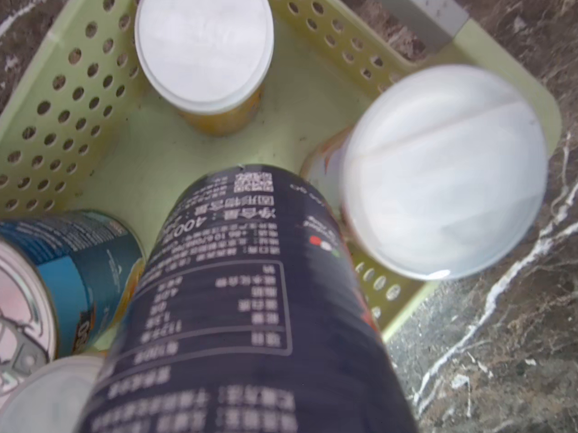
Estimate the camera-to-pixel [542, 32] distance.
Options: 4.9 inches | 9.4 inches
9.4 inches
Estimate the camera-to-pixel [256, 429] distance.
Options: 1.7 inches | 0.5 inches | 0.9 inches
1.7 inches
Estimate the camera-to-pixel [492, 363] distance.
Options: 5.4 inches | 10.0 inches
10.0 inches
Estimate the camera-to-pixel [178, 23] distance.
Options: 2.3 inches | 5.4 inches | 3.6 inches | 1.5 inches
5.4 inches
